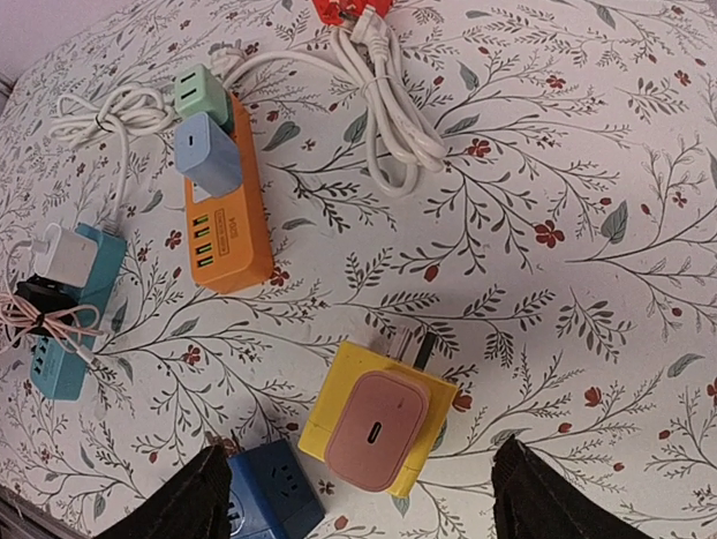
> Compute the depth of point (229, 387) in camera coordinates.
(a) 25.2 cm
(b) 37.8 cm
(a) 25.2 cm
> Find the real distance, not the image one, between point (212, 316) and point (336, 486).
(a) 14.4 cm
(b) 9.2 cm
(a) 14.4 cm
> Quick one: depth of point (452, 251)?
(a) 24.0 cm
(b) 14.1 cm
(a) 24.0 cm
> Check which of point (336, 486) and point (555, 32) is farther from the camera.
(a) point (336, 486)
(b) point (555, 32)
(b) point (555, 32)
> Compare point (212, 316) with point (422, 504): which one is closer to the camera?
(a) point (212, 316)
(b) point (422, 504)
(b) point (422, 504)
> What distance is point (235, 247) from the camera at?
(a) 39.0 cm
(b) 9.3 cm
(c) 24.2 cm
(d) 15.0 cm
(c) 24.2 cm
